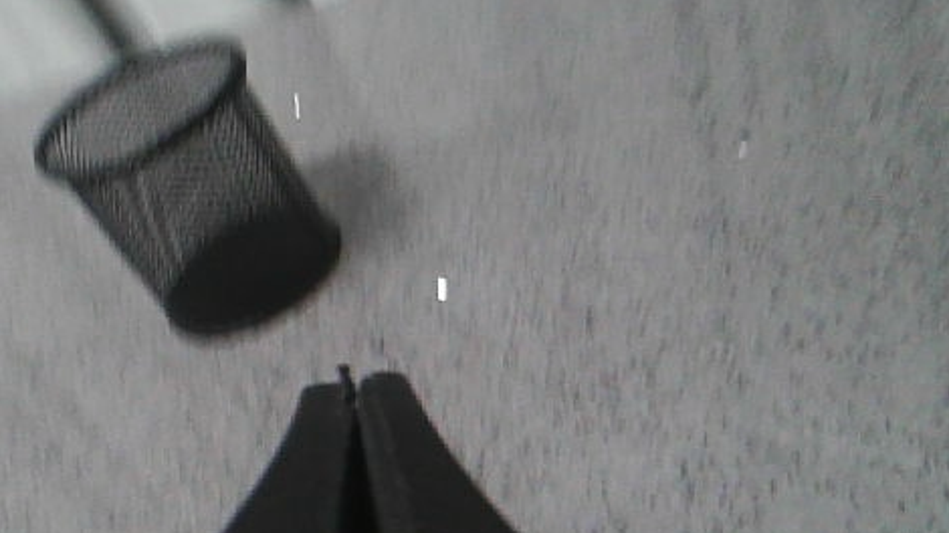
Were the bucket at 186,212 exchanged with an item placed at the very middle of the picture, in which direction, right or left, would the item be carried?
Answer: left
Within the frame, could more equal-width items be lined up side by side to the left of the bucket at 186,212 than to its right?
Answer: no
